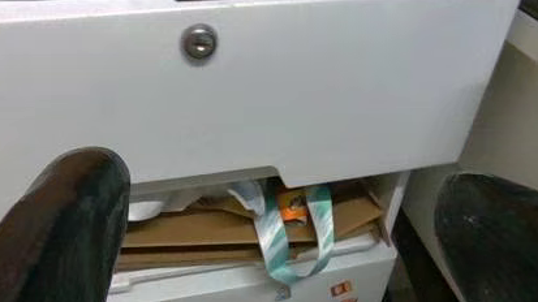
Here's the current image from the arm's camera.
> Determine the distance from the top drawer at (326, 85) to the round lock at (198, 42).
Approx. 8.9 centimeters
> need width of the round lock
Approx. 2.0 centimeters
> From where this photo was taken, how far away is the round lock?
Approx. 29.4 centimeters
